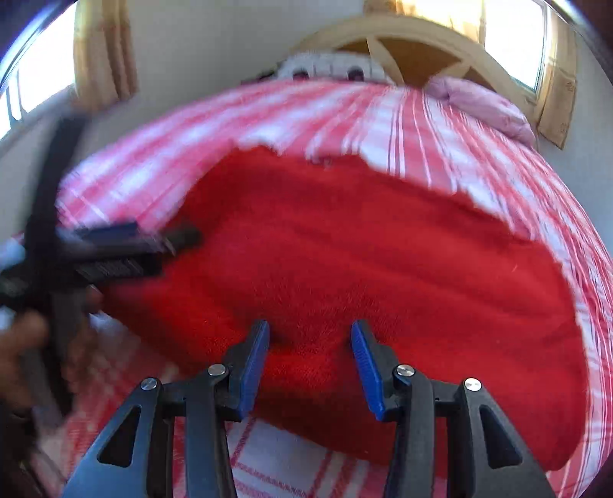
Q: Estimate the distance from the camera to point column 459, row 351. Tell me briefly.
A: The camera depth at point column 459, row 351 is 10.9 centimetres.
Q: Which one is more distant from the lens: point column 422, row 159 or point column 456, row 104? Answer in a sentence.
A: As for point column 422, row 159 and point column 456, row 104, the farther away is point column 456, row 104.
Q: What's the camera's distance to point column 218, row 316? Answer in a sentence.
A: Along the camera's viewing axis, point column 218, row 316 is 12.6 centimetres out.
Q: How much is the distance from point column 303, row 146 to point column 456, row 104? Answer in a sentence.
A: The direct distance between point column 303, row 146 and point column 456, row 104 works out to 96.4 centimetres.
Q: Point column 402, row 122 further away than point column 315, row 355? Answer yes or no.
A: Yes
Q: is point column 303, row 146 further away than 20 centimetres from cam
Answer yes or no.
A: Yes
